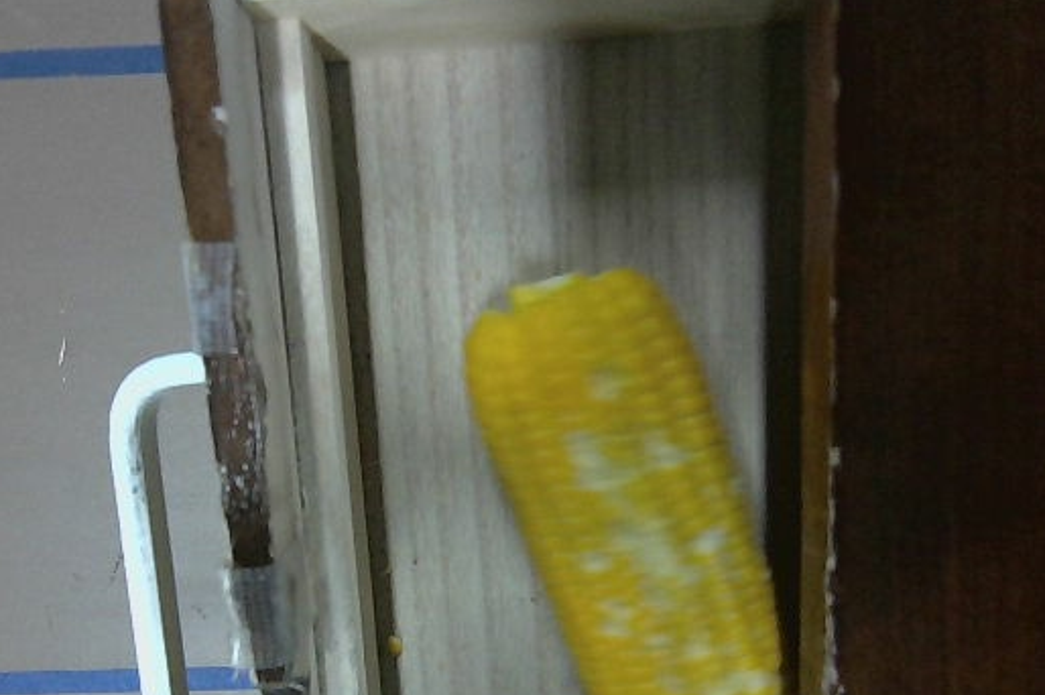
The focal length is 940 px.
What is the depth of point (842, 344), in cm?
15.2
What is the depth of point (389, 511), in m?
0.237
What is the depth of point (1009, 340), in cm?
15.2
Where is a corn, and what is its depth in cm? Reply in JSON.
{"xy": [641, 580], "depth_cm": 20.8}
